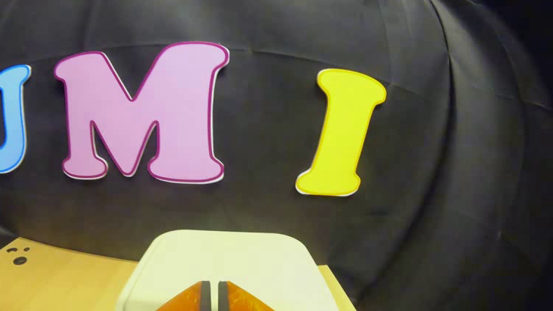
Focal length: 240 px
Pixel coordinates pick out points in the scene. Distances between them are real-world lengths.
Length of the straight line joining the spot at x=339, y=232 and the spot at x=72, y=199?
Answer:
65.4 centimeters
The spot at x=333, y=245 from the spot at x=231, y=198, distance?
Answer:
30.9 centimeters
Is it the case that the spot at x=333, y=245 lies farther from the camera than the spot at x=116, y=130? Write 1 for yes and 0 for no.
Answer:
1
Checking: how far is the spot at x=351, y=143 from my camera right now?
Answer:
46.3 centimeters
Now determine: the spot at x=339, y=232 or the spot at x=231, y=198, which is farther from the camera?
Answer:
The spot at x=339, y=232
What's the depth to the spot at x=72, y=199?
Answer:
37.8 centimeters
For the log: distance between the spot at x=105, y=239 and the spot at x=351, y=143?
Answer:
63.3 centimeters
please estimate depth for the spot at x=105, y=239
Answer:
43.9 centimeters
